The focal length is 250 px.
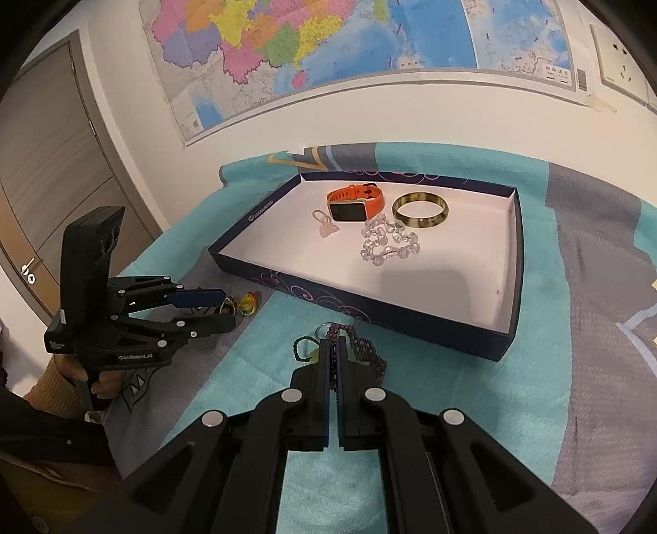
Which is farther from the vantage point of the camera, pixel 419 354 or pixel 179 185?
pixel 179 185

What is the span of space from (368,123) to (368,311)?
1.018 ft

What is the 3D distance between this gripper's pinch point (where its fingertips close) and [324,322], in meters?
0.064

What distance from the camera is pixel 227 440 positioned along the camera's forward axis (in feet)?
0.200

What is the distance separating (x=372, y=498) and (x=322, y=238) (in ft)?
0.782

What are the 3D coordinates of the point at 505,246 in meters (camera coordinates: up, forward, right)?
(0.035, 0.190, 0.162)

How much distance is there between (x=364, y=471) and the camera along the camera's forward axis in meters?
0.111

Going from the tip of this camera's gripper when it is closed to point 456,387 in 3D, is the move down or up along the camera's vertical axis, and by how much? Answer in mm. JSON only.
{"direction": "down", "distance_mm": 26}

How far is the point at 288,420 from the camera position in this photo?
0.229 feet

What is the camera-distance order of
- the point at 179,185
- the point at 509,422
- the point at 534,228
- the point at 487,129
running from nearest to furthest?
the point at 509,422 → the point at 534,228 → the point at 487,129 → the point at 179,185

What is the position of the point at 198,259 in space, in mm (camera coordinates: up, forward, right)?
(35, 323, -186)

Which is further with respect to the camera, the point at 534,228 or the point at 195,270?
the point at 195,270

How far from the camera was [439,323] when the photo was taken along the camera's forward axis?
13.5 centimetres

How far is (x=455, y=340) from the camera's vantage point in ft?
0.453

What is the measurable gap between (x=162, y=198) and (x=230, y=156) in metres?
0.776

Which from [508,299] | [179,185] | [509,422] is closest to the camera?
[509,422]

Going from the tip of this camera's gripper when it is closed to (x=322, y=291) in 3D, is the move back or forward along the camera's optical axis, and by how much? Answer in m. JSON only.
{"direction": "forward", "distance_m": 0.053}

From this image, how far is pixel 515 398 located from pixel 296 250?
239 millimetres

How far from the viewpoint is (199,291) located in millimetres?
219

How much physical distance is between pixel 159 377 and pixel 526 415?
0.298 metres

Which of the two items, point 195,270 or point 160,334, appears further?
point 195,270

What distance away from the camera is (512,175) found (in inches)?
9.35

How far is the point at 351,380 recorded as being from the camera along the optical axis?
8.9cm

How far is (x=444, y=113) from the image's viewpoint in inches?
10.04

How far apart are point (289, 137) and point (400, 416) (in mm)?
489

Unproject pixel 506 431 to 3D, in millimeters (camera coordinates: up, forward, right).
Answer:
(-83, 98, 100)

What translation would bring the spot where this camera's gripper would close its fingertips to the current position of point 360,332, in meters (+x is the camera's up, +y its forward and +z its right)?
(0.002, 0.049, 0.021)
